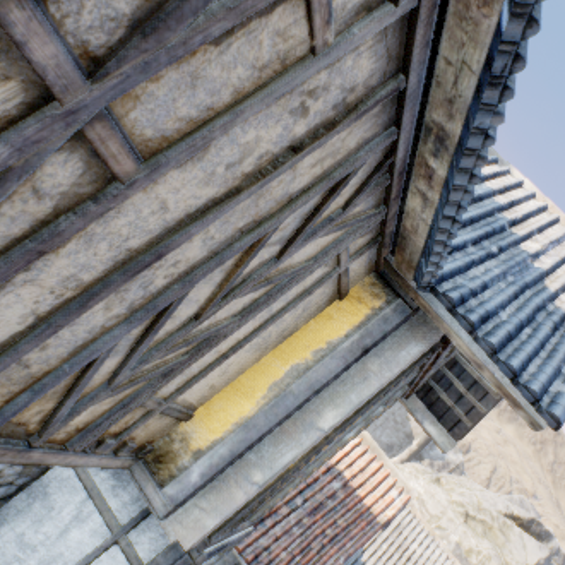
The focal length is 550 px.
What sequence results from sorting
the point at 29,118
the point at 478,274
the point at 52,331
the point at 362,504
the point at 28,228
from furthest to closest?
the point at 362,504
the point at 478,274
the point at 52,331
the point at 28,228
the point at 29,118

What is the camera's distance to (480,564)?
3814 cm

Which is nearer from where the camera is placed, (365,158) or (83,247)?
(83,247)

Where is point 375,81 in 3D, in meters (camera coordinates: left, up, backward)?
(-0.46, 0.98, -2.61)

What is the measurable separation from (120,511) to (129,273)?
379 centimetres

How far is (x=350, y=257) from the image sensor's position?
14.7 ft

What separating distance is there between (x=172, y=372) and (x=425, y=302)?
2.30 meters

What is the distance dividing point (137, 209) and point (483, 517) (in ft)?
155

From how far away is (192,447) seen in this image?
4987mm

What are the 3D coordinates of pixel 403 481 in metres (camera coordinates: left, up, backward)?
(-2.59, -4.19, -11.51)

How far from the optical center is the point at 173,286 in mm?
2938

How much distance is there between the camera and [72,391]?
3.10 meters

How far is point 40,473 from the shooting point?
556 cm

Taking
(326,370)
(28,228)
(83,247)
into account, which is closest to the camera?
(28,228)

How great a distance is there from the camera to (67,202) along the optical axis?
1.98 meters

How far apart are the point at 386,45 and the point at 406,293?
121 inches

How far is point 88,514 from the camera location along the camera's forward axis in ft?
18.0

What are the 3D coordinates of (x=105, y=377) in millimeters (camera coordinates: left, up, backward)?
(1014, -546, -3299)

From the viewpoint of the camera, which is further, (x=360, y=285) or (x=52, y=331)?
(x=360, y=285)

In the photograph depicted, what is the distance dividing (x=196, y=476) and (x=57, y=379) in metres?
2.37

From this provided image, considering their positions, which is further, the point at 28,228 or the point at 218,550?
the point at 218,550

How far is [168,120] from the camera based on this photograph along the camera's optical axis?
1.96 m

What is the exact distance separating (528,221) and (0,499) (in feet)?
21.8
